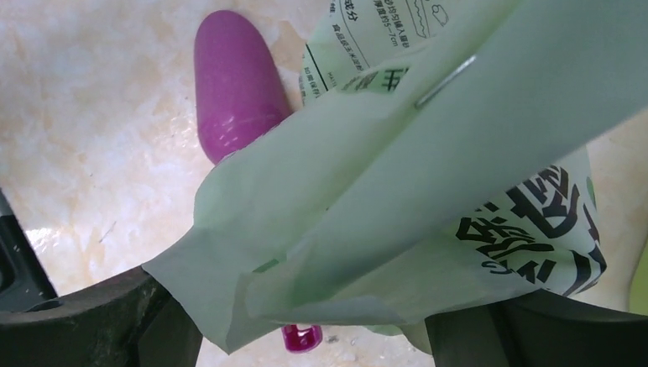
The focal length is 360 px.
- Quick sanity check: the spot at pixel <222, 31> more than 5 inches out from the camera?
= yes
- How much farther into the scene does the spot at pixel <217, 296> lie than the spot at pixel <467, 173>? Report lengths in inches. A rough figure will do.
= 1
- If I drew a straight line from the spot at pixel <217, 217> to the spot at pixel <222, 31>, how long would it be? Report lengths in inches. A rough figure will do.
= 7
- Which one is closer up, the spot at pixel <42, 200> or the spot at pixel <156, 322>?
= spot at pixel <156, 322>
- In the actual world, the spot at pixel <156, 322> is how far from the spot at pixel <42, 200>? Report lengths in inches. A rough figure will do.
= 10
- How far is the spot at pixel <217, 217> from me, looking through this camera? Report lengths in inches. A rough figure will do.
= 4
